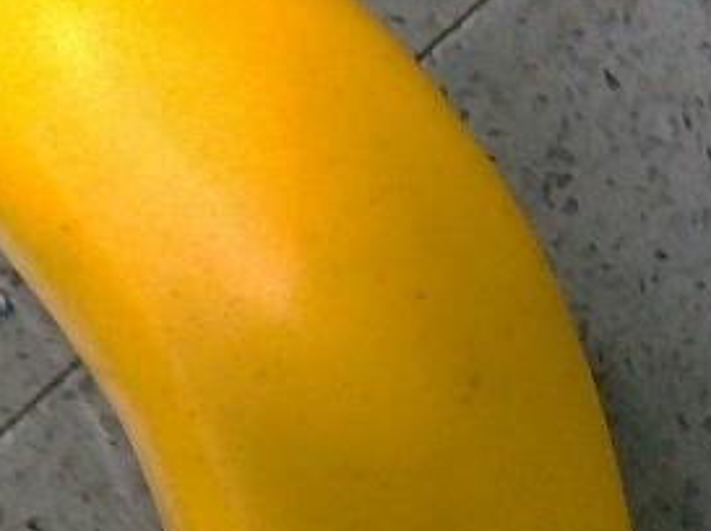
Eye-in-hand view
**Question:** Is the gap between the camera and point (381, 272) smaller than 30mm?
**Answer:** no

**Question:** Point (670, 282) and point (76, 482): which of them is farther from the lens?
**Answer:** point (670, 282)

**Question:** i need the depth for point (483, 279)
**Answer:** 75mm

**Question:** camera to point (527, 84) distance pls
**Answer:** 129mm

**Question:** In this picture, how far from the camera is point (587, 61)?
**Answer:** 132mm

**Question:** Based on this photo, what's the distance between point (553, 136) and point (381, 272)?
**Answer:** 63mm

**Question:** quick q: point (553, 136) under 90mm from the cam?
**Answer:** no

